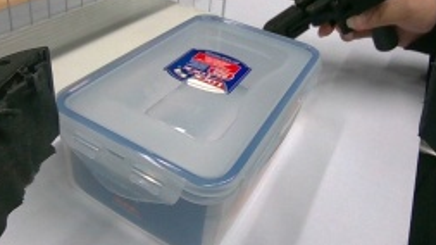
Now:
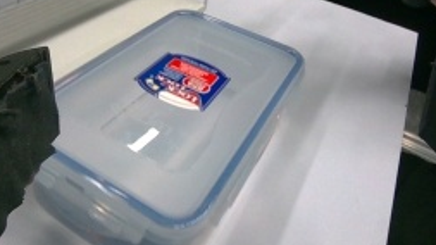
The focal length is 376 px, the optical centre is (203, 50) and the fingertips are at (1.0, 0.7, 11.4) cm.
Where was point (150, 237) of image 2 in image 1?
[186, 196]
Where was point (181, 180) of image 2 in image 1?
[213, 148]
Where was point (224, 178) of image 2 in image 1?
[252, 146]
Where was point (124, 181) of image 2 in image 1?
[160, 149]
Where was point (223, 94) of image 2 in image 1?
[246, 80]
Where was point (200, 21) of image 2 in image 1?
[220, 24]
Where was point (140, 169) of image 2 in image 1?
[174, 140]
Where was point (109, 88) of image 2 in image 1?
[142, 77]
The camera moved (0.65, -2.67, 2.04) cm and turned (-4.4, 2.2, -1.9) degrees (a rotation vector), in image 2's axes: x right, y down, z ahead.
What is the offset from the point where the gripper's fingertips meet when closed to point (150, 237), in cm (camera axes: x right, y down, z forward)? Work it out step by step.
In image 1: (186, 196)
Lens distortion: small
With the camera's turn undone = (186, 196) rotated by (4.4, -2.2, 1.9) degrees = (168, 163)
Parallax in y = 163 - 237 = -74 px
Pixels from centre = 163 - 50 = 113 px
Depth = (focal length * move down - pixels from centre * move ahead) / parallax = (376 * (-2.67) - 113 * 2.04) / (-74) = (-1003.92 - 230.52) / (-74) = -1234.44 / (-74) = 16.7 cm
Right of the camera = (x - centre x) * depth / focal length = (150 - 203) * 16.7 / 376 = -2.4 cm
Down from the camera = (y - centre y) * depth / focal length = (237 - 50) * 16.7 / 376 = 8.3 cm
From the fingertips = (right, down, depth) - fingertips = (-2.4, 8.3, 16.7) - (1.0, 0.7, 11.4) = (-3.4, 7.6, 5.3) cm
Between the fingers? no
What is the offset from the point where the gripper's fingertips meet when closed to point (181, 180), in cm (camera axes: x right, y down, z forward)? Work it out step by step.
In image 1: (213, 148)
Lens distortion: small
With the camera's turn undone = (213, 148) rotated by (4.4, -2.2, 1.9) degrees = (196, 118)
Parallax in y = 118 - 180 = -62 px
Pixels from centre = 118 - 50 = 68 px
Depth = (focal length * move down - pixels from centre * move ahead) / parallax = (376 * (-2.67) - 68 * 2.04) / (-62) = (-1003.92 - 138.72) / (-62) = -1142.64 / (-62) = 18.4 cm
Right of the camera = (x - centre x) * depth / focal length = (181 - 203) * 18.4 / 376 = -1.1 cm
Down from the camera = (y - centre y) * depth / focal length = (180 - 50) * 18.4 / 376 = 6.4 cm
From the fingertips = (right, down, depth) - fingertips = (-1.1, 6.4, 18.4) - (1.0, 0.7, 11.4) = (-2.1, 5.7, 7.0) cm
Between the fingers? no
